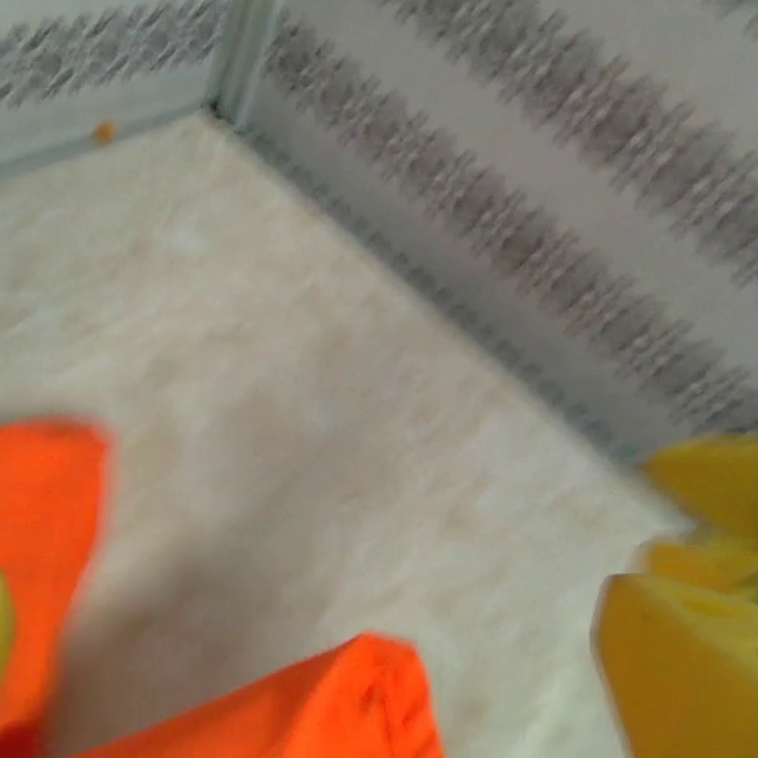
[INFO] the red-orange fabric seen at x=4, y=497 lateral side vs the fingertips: Left.
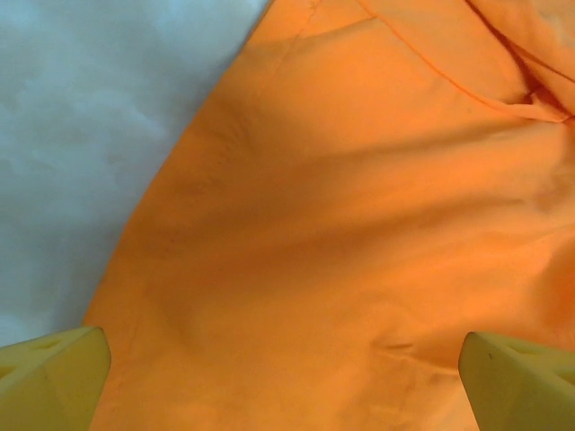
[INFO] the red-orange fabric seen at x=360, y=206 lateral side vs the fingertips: Right.
